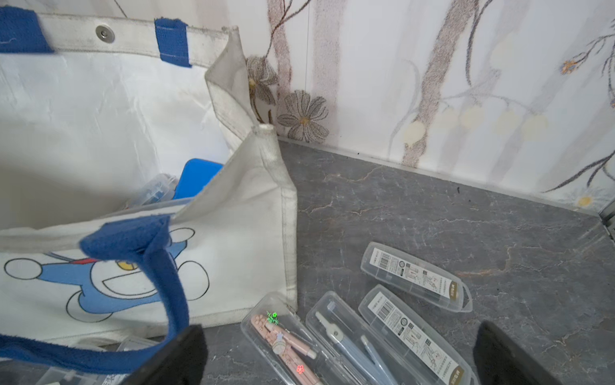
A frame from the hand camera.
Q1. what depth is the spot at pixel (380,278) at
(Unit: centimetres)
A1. About 34.2 centimetres.

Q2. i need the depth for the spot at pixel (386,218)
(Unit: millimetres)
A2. About 417 millimetres.

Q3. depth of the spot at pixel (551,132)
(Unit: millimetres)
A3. About 391 millimetres.

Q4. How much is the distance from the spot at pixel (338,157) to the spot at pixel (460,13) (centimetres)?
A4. About 27.4 centimetres.

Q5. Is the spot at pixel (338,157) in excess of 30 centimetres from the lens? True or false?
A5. True.

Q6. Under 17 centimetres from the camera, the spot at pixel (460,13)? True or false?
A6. False.

